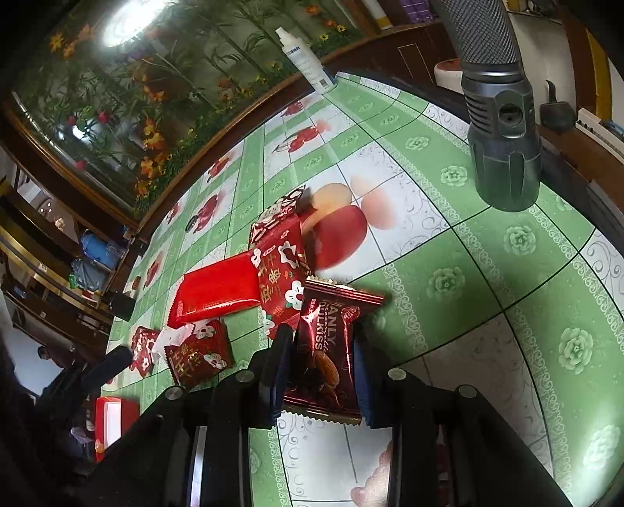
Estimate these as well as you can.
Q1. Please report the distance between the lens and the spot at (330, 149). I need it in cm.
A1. 24.4 cm.

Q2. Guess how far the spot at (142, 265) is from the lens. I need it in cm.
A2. 53.3 cm.

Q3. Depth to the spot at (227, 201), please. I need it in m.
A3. 0.339 m.

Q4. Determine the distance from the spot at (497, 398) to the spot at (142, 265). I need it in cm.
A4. 73.2 cm.

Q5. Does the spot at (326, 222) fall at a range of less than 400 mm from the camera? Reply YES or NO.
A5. YES.

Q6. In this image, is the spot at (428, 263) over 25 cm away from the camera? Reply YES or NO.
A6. NO.

